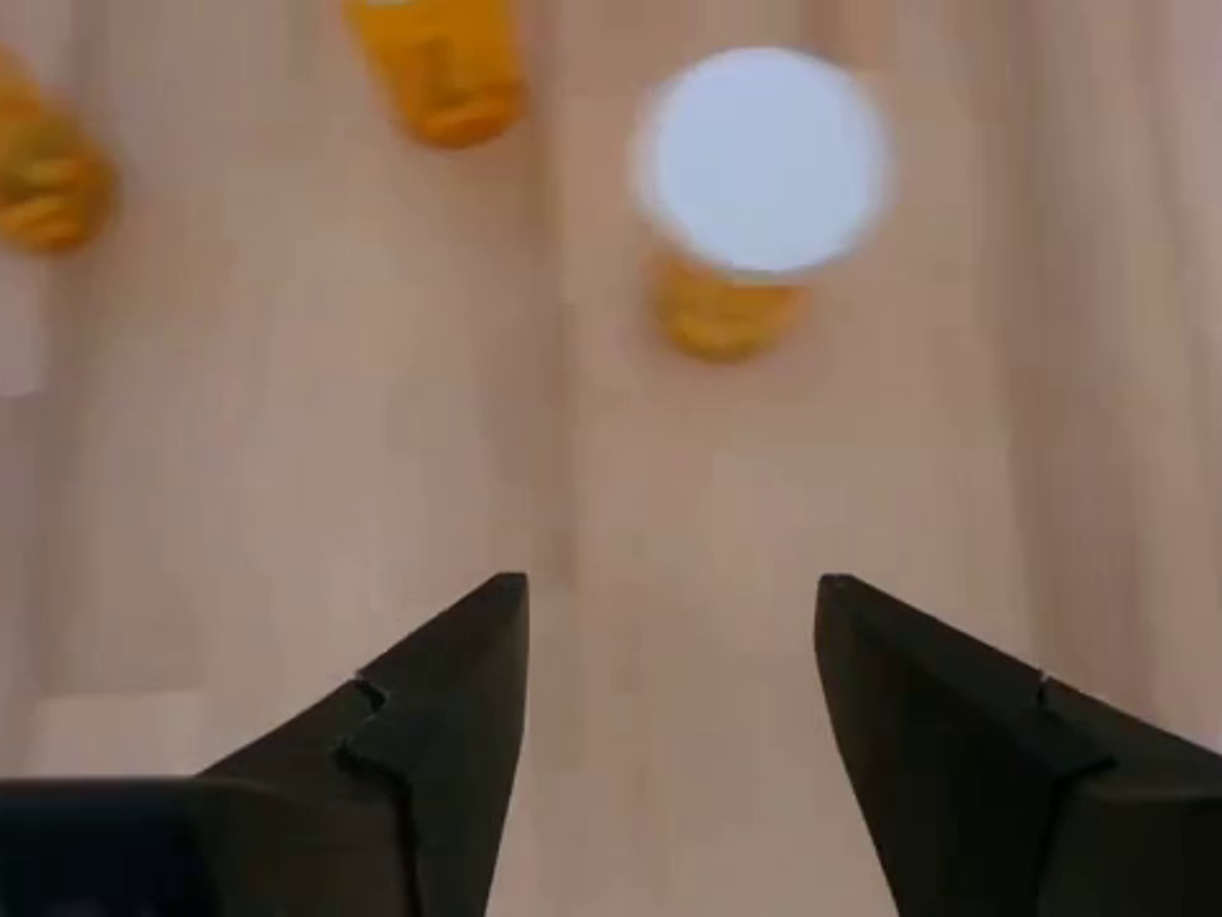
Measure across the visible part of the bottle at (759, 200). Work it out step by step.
Physical size ≈ 4.5 cm
Edge pixels: (651, 219), (891, 178)
Size in the image = √((891 − 651)² + (219 − 178)²) = 243 px
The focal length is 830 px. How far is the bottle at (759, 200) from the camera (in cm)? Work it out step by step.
Depth = focal length × physical size / size in the image = 830 × 4.5 / 243 = 15.4 cm
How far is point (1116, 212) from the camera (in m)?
0.217
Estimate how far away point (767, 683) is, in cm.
20.0
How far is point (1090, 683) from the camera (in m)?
0.198
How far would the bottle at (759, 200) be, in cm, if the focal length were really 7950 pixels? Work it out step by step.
Depth = focal length × physical size / size in the image = 7950 × 4.5 / 243 = 147.2 cm
